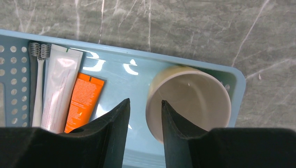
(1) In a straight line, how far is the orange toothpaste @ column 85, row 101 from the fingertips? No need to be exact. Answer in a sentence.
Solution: The separation between the fingertips and the orange toothpaste @ column 85, row 101 measures 13 cm.
